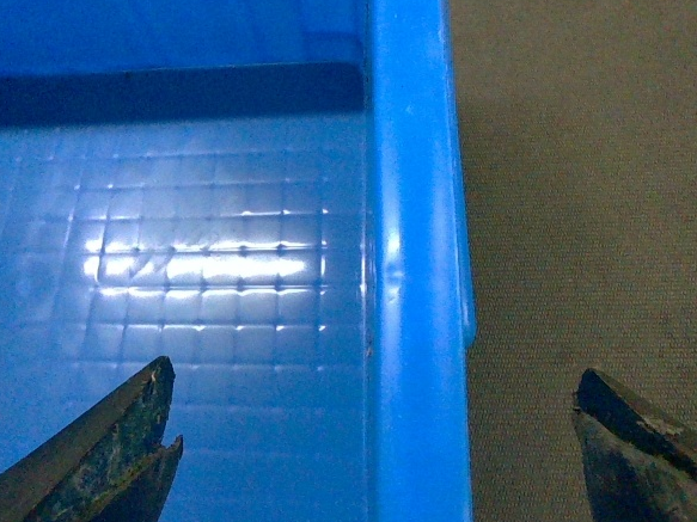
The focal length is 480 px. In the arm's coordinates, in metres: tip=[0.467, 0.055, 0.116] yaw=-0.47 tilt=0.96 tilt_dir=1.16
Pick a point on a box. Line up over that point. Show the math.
Box: pixel (196, 165)
Spot straight below the gripper: (366, 370)
Gap right in the picture ~ -0.098 m
Gap up in the picture ~ 0.150 m
Picture right, in the arm's axes = (cos(yaw), sin(yaw)) = (cos(-0.47), sin(-0.47)) = (0.892, -0.453)
Picture up, in the arm's axes = (-sin(yaw), cos(yaw)) = (0.453, 0.892)
Move = gap right * picture right + gap up * picture up = -0.098 * (0.892, -0.453) + 0.150 * (0.453, 0.892) = (-0.019, 0.178) m
New position = tip + move = (0.467, 0.055) + (-0.019, 0.178) = (0.448, 0.233) m
Distance to move = sqrt((-0.019)**2 + 0.178**2) = 0.179 m
Already lined up (within 0.02 m)? 0.179 >= 0.02, so no
